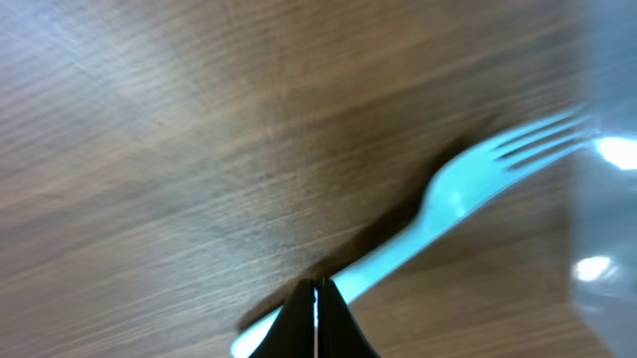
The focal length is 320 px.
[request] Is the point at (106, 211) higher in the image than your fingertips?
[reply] Yes.
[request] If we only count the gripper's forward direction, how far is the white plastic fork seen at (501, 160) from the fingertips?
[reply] About 0.032 m.
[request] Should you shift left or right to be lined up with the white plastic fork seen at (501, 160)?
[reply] Right.
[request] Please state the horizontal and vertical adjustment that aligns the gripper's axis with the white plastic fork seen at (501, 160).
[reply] 0.064 m right, 0.029 m up.
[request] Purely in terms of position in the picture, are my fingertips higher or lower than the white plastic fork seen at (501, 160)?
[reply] Lower.
